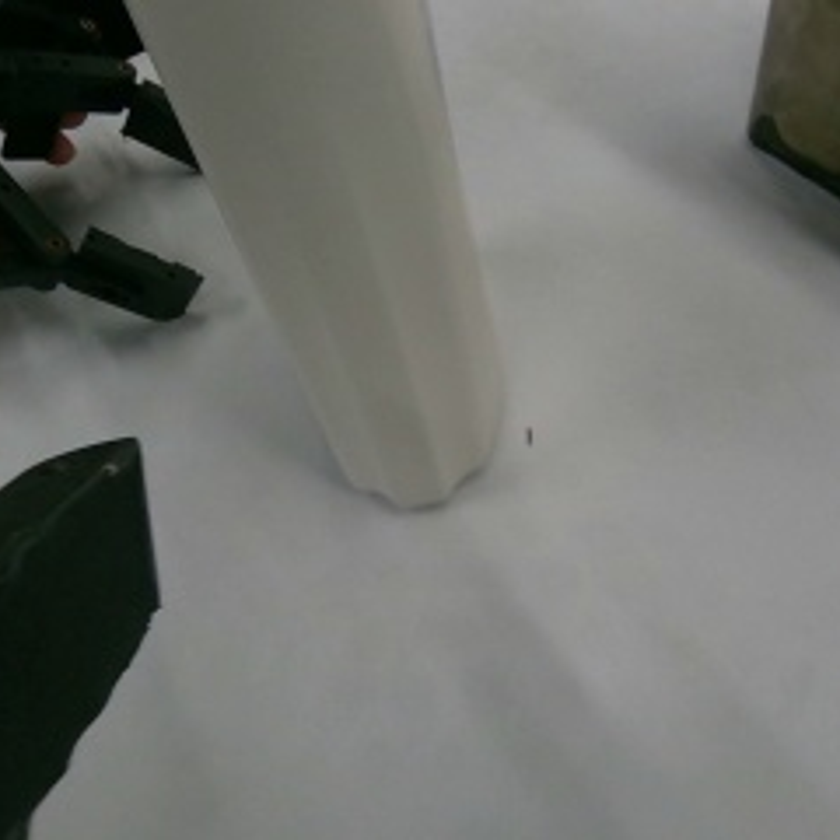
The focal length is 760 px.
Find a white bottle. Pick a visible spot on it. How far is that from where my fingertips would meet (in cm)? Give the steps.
Where the fingertips would meet: at (509, 477), depth ~ 11.2 cm
White bottle: at (299, 78), depth ~ 12.7 cm
Ahead = object depth - fingertip depth = 12.7 - 11.2 = 1.5 cm
Right of the fingertips ~ -3.4 cm
Down from the fingertips ~ -6.6 cm
Straight-line distance = sqrt(ahead**2 + right**2 + down**2) = sqrt(1.5**2 + (-3.4)**2 + (-6.6)**2) = 7.6 cm
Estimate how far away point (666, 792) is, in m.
0.168
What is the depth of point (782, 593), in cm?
18.9
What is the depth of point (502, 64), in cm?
33.9
